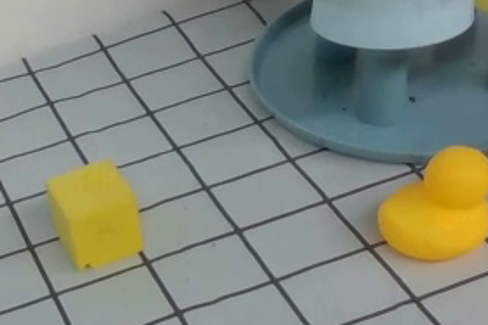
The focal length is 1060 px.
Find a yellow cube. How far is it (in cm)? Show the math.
Location: (93, 200)
Edge pixels: (81, 169), (112, 262)
Apparent size = √((112 − 81)² + (262 − 169)²) = 98 px
Actual size ≈ 4.7 cm
Distance = focal length × actual size / apparent size = 1060 × 4.7 / 98 = 50.8 cm
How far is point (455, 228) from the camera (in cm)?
46.9
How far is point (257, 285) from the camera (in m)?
0.490
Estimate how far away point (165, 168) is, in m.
0.565
